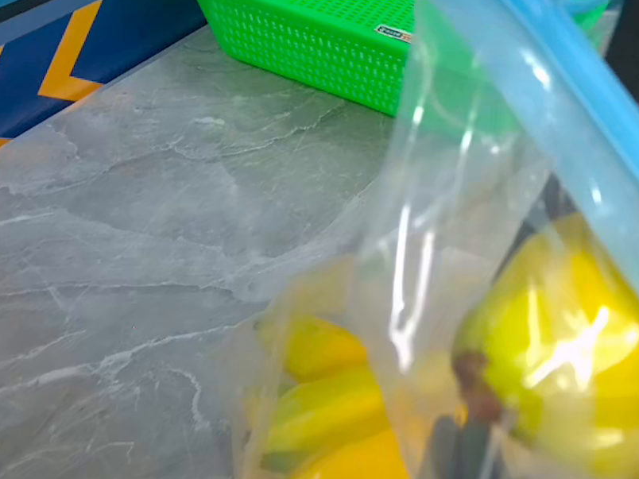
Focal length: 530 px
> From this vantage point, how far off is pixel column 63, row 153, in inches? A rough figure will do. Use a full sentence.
Relative to the camera, pixel column 63, row 153 sits at a depth of 18 in.
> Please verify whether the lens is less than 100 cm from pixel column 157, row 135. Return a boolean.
true
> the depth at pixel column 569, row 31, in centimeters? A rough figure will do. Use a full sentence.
The range from the camera to pixel column 569, row 31 is 6 cm.
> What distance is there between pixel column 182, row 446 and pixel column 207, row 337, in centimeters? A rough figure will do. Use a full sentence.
Between pixel column 182, row 446 and pixel column 207, row 337, the distance is 6 cm.
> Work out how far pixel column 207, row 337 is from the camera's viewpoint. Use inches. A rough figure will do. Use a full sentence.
Pixel column 207, row 337 appears at a camera distance of 14 in.
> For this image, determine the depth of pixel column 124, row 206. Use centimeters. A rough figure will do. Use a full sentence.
Pixel column 124, row 206 has a depth from the camera of 43 cm.
